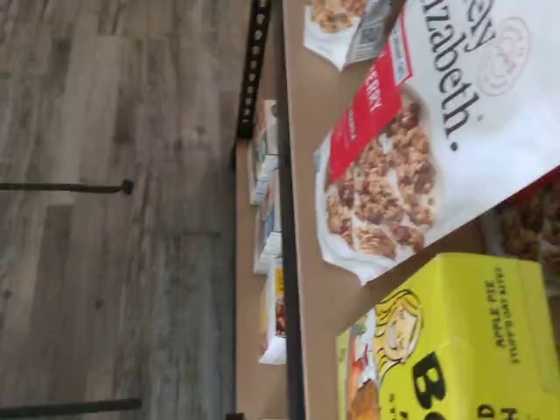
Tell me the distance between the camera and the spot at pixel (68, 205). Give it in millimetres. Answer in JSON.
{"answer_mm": 1160}

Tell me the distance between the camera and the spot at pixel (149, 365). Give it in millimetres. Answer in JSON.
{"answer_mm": 1026}

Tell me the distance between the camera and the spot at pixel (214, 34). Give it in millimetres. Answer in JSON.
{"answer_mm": 1460}

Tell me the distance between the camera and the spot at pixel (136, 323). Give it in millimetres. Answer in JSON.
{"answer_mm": 1059}

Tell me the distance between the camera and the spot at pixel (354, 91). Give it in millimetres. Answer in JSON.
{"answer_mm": 468}

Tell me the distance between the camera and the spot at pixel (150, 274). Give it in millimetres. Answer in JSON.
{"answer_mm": 1110}

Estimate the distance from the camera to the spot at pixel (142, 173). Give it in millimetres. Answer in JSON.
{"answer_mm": 1220}

